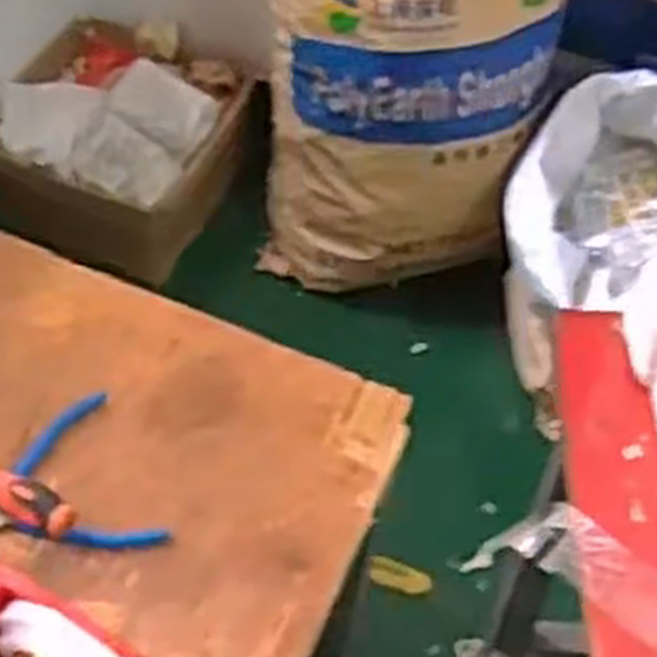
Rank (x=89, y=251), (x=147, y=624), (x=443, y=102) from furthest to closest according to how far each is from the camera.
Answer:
(x=89, y=251), (x=443, y=102), (x=147, y=624)

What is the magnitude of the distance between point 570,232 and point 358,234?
29.1 cm

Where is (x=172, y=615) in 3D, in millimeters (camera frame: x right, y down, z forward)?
(-107, 196, 841)

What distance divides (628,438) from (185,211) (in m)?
0.975

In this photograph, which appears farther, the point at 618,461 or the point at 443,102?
the point at 443,102

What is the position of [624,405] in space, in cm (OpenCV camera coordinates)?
(22.3, 5.8, 93.3)

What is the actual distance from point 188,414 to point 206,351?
0.060m

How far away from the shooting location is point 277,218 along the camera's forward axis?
70.48 inches

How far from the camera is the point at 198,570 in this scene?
86.4 cm

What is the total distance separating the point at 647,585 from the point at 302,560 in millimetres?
238

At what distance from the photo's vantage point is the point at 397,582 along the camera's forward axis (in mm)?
1571

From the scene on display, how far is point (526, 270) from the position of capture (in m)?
1.551

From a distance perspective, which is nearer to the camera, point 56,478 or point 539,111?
point 56,478

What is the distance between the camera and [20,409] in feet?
3.136

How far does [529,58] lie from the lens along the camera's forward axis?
1549 mm

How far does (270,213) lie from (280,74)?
27.5 centimetres

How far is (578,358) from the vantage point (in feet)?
3.147

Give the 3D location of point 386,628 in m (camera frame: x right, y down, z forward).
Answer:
(0.071, 0.370, 1.523)

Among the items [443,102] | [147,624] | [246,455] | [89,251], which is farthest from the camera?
[89,251]

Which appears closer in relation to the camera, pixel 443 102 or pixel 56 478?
pixel 56 478

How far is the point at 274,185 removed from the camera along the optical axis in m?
1.772

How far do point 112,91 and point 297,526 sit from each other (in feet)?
3.373

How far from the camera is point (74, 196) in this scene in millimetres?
1686
